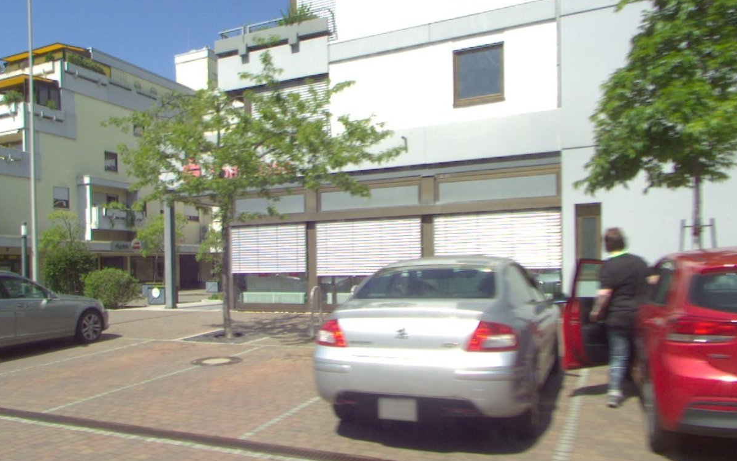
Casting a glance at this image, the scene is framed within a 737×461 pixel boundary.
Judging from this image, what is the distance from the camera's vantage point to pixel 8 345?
30.1 feet

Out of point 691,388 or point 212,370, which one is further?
point 212,370

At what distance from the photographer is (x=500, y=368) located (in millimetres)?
4380

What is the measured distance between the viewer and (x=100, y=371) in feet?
26.6

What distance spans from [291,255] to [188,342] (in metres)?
5.63

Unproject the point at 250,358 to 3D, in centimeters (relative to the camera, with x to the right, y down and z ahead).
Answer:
(-181, 188, 900)

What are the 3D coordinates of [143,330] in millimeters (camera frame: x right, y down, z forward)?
(-4987, 2117, 12758)

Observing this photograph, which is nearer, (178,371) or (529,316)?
(529,316)

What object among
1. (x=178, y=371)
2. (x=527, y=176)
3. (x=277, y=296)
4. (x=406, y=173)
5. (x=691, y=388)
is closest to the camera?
(x=691, y=388)

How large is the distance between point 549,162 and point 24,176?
29505 mm

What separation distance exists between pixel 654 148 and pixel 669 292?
3.54 metres

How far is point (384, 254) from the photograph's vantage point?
1513cm

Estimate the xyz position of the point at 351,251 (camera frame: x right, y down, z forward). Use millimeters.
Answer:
(-472, 506, 15445)

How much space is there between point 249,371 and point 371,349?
3.78 metres

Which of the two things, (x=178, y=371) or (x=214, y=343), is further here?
(x=214, y=343)

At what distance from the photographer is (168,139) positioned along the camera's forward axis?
1002cm

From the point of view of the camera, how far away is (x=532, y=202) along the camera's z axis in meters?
13.9

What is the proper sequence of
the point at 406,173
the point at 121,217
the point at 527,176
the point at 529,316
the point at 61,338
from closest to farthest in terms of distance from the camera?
the point at 529,316 < the point at 61,338 < the point at 527,176 < the point at 406,173 < the point at 121,217

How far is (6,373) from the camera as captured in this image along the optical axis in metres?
8.04

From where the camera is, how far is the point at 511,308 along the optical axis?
194 inches

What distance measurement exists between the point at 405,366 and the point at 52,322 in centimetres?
808

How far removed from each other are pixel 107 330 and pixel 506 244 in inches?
350

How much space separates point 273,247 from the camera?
16.3m
